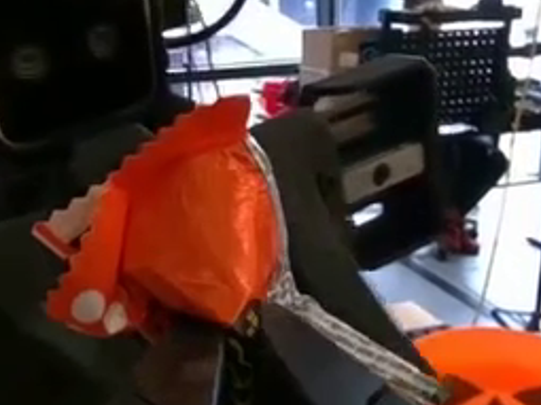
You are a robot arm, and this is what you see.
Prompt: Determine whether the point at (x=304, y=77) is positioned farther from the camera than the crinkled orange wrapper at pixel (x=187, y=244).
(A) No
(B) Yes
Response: B

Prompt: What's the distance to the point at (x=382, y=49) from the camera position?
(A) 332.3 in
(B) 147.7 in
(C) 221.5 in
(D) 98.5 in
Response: D

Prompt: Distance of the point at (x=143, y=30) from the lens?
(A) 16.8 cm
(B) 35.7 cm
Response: A

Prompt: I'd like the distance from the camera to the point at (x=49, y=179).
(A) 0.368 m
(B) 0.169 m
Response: B

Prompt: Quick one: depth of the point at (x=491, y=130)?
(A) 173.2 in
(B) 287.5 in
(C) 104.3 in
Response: C

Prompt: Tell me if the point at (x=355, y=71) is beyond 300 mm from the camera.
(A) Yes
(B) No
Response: B

